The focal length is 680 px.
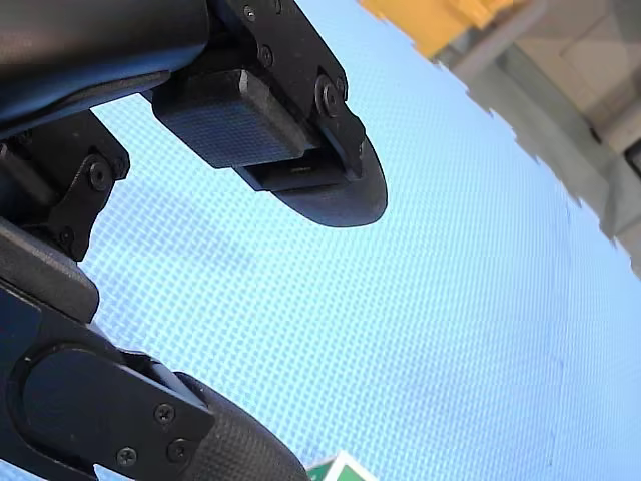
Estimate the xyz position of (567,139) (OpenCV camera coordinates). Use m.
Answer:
(1.007, -0.467, 2.154)

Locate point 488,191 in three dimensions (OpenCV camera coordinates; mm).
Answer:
(143, -56, 450)

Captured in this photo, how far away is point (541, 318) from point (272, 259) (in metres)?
0.206

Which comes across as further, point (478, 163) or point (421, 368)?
point (478, 163)

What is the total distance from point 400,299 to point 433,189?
0.320 feet

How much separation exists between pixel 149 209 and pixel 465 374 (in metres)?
0.183

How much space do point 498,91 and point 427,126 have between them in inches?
69.11

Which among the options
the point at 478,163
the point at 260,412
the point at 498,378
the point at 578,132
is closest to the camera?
the point at 260,412

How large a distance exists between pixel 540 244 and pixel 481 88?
5.449ft

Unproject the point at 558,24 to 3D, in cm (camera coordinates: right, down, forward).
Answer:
(104.4, -93.4, 218.1)

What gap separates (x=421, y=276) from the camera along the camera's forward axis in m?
0.363

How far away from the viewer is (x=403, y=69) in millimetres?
466

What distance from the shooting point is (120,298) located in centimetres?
25.6

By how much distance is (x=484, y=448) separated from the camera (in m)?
0.329

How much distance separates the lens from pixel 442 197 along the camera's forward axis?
0.412 m

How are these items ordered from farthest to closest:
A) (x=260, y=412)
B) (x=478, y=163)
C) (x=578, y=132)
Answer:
(x=578, y=132) → (x=478, y=163) → (x=260, y=412)

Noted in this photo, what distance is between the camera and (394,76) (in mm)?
453

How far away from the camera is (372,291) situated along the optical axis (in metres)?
0.336

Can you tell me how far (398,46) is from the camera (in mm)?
482

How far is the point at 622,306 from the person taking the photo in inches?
19.82

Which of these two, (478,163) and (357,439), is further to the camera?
(478,163)

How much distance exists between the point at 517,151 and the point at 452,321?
21.8 centimetres

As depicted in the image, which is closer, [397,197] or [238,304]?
[238,304]
